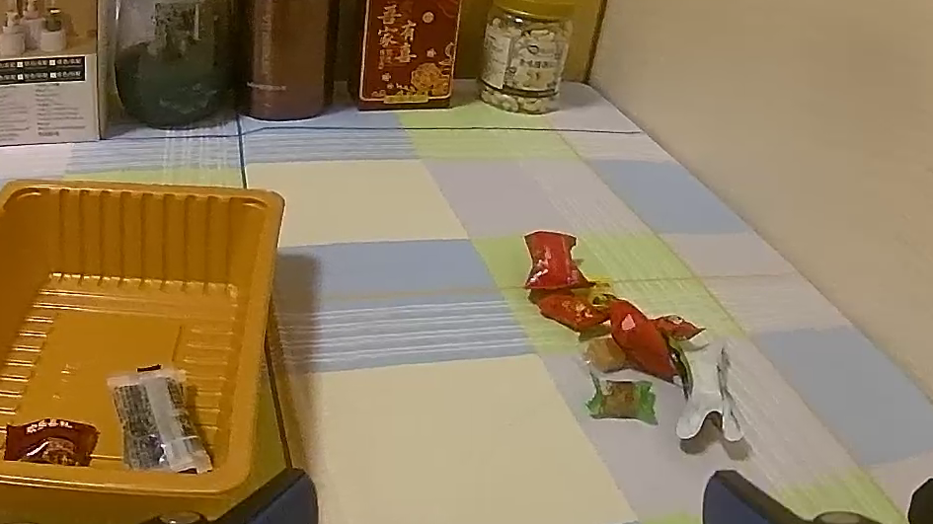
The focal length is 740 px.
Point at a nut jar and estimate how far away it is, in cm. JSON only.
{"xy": [527, 46], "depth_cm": 79.4}
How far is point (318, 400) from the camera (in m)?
0.424
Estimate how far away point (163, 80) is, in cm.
65.0
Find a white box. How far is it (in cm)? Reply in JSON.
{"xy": [43, 43], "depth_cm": 55.6}
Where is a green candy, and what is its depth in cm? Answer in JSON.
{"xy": [621, 403], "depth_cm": 45.1}
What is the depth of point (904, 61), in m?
0.510
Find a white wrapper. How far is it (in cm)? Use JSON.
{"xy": [707, 403], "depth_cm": 44.0}
